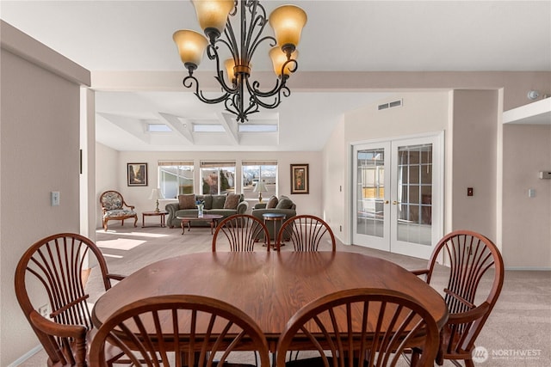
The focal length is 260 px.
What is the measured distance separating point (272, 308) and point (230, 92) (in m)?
1.33

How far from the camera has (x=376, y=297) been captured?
2.23ft

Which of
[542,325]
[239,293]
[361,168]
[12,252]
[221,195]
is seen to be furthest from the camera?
[221,195]

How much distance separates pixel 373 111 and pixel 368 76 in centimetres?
123

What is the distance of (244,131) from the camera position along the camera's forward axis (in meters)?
7.54

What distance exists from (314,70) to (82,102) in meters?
3.22

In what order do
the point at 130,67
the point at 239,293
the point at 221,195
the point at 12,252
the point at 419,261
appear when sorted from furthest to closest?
1. the point at 221,195
2. the point at 419,261
3. the point at 130,67
4. the point at 12,252
5. the point at 239,293

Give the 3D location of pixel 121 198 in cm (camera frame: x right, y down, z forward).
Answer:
(-446, 43, 761)

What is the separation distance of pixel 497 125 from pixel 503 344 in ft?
9.22

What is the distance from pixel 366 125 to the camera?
183 inches

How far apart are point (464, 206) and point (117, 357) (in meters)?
4.02

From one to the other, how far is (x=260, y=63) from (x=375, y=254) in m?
3.37

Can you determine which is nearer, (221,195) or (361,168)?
(361,168)

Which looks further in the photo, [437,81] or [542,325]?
[437,81]

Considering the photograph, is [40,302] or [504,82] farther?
[504,82]

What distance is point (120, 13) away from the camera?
2.24m

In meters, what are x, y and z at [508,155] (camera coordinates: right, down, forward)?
(3.04, -0.36, 3.42)

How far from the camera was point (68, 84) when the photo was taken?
224 cm

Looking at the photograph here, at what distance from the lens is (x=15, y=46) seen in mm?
1720

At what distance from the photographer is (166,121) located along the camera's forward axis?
19.9 feet

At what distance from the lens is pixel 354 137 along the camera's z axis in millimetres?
4844

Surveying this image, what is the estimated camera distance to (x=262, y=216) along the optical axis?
17.1 ft

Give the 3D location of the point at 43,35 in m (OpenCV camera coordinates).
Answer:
(-2.25, -1.44, 2.54)
